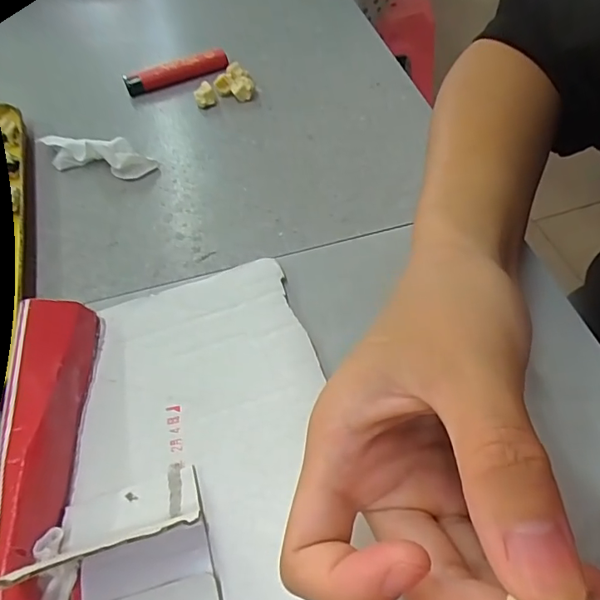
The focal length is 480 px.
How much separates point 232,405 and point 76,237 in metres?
0.146

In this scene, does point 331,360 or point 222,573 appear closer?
point 222,573

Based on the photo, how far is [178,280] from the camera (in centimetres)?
26.3

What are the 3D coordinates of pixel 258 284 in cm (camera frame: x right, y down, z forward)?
(-2.2, -0.8, 25.0)

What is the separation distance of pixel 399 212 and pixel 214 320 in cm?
12.4

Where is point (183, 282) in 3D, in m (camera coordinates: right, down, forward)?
(-0.063, -0.010, 0.260)

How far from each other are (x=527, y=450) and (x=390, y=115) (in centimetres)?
28.3

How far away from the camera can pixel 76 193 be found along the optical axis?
304 mm

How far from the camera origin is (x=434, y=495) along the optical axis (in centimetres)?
14.2

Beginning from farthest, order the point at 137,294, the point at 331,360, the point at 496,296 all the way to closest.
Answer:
the point at 137,294
the point at 331,360
the point at 496,296

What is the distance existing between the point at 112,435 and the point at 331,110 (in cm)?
24.9

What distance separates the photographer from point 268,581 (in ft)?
0.590

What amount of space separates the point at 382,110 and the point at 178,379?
233 millimetres

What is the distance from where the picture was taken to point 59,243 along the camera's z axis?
281 mm

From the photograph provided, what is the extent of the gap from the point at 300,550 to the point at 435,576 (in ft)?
0.115

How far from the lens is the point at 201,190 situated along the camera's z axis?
0.983 ft

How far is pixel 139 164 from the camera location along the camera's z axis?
0.306 meters

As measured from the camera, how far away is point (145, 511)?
0.626 ft

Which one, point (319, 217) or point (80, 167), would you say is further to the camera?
point (80, 167)

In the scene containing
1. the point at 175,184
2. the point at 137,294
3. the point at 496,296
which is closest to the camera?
the point at 496,296

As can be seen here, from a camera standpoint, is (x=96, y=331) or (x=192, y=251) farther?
(x=192, y=251)

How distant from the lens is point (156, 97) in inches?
14.27

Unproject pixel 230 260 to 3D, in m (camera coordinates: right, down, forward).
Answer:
(-0.038, -0.022, 0.268)
